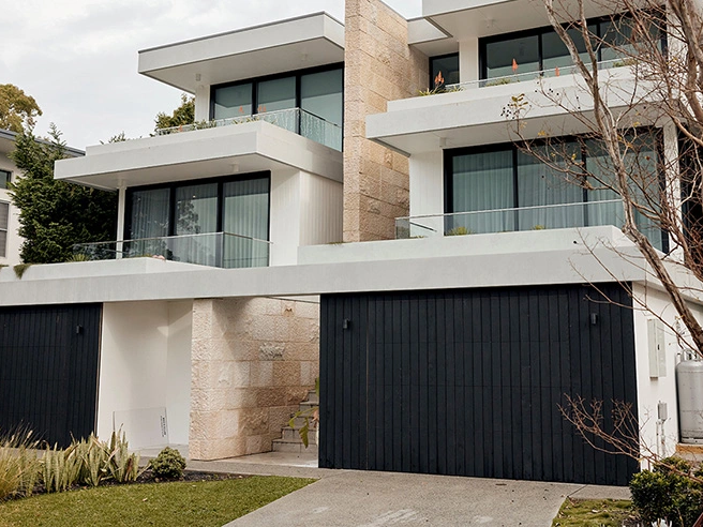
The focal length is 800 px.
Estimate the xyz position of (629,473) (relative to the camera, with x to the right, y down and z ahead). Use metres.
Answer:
(3.76, 2.85, 10.74)

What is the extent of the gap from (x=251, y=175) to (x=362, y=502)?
34.3ft

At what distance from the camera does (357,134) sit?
1766 cm

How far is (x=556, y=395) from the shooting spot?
11.4 metres

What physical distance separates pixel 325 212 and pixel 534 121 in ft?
18.7

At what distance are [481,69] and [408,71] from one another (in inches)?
85.8

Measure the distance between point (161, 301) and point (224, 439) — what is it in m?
4.24

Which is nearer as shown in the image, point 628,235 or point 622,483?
point 628,235

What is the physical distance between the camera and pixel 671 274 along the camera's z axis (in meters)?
12.8

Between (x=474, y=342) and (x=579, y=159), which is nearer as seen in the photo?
(x=474, y=342)

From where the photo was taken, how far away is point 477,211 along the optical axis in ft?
51.3

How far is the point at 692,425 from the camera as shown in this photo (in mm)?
13624

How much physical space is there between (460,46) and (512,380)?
9.35 meters

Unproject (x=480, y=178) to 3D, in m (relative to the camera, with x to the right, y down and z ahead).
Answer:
(2.71, -1.79, 16.74)

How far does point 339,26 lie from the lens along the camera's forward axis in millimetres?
19309

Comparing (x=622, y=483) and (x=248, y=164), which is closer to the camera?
(x=622, y=483)

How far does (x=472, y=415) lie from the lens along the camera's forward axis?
11.9 metres

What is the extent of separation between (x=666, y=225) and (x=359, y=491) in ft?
22.8

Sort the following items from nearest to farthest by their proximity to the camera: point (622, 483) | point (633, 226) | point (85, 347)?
1. point (633, 226)
2. point (622, 483)
3. point (85, 347)

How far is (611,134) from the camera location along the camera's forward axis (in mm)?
5417

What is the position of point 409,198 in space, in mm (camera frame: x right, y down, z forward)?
(1286, -1426, 17584)

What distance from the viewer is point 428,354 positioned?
12.4 metres

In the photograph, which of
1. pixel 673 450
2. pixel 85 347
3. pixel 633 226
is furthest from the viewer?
pixel 85 347
